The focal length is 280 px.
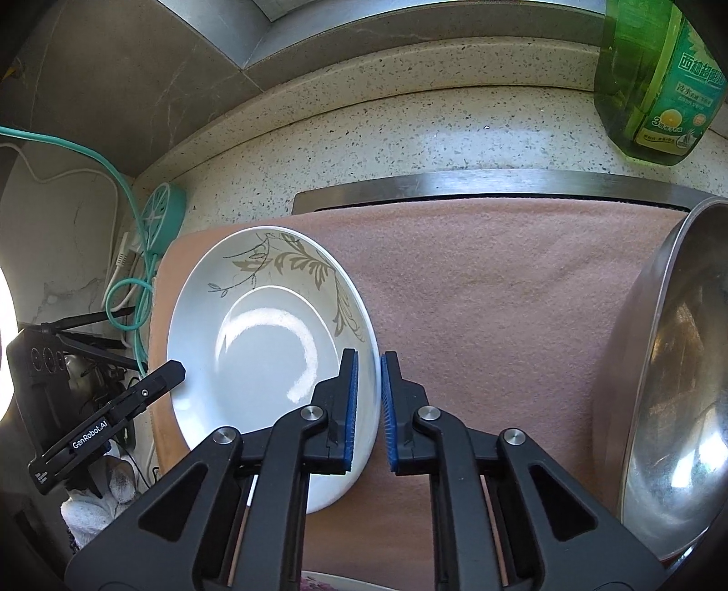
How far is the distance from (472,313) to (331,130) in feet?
0.689

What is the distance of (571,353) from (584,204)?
0.267 feet

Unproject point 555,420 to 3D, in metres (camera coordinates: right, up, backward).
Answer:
(0.094, -0.064, -0.103)

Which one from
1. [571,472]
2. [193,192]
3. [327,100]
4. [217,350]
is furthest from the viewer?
[193,192]

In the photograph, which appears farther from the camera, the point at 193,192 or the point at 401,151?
the point at 193,192

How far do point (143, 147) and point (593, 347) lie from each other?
0.534 meters

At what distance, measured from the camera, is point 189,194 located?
1.062 feet

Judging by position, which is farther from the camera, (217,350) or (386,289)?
(217,350)

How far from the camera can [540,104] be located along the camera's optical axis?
15.7 centimetres

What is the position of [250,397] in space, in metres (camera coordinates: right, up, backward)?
(-0.077, -0.073, -0.171)

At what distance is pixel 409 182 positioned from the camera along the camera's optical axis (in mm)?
190

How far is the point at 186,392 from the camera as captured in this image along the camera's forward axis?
0.581 ft

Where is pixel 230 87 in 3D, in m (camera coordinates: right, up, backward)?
(-0.137, 0.208, -0.207)

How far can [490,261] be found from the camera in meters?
0.131

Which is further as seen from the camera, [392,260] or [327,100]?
[327,100]

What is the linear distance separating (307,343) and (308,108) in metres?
0.226

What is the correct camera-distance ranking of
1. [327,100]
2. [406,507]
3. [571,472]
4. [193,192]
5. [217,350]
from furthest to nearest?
[193,192], [327,100], [217,350], [406,507], [571,472]

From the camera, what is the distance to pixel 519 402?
113mm

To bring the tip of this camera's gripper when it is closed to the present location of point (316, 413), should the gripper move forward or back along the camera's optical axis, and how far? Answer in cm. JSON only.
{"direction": "back", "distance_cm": 5.0}

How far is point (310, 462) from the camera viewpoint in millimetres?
65

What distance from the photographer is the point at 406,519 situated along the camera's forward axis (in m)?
0.120

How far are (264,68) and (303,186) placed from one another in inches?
5.12

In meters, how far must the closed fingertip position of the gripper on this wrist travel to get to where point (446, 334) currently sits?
0.043

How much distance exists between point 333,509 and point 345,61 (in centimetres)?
34.1

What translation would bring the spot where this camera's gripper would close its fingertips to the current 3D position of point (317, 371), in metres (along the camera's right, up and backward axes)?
(-0.028, -0.011, -0.026)

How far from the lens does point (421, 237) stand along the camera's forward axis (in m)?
0.148

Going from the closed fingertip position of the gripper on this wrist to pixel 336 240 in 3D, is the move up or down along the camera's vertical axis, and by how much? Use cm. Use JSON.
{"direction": "up", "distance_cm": 6.7}
